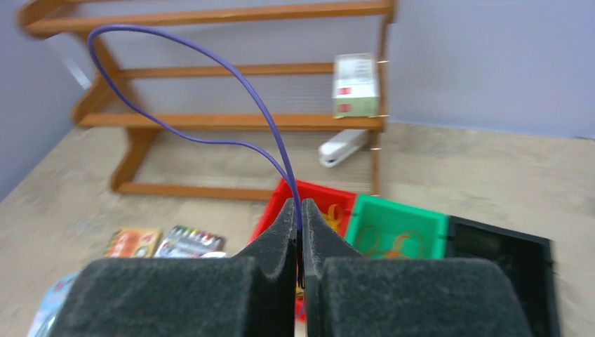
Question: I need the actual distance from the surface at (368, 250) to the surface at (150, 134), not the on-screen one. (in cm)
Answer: 50.9 centimetres

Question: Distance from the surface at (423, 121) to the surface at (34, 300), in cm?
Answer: 74.8 centimetres

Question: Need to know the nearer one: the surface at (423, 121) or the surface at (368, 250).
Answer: the surface at (368, 250)

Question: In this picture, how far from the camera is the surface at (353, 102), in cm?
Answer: 39.9 centimetres

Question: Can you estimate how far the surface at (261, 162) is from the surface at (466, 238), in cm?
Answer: 37.2 centimetres

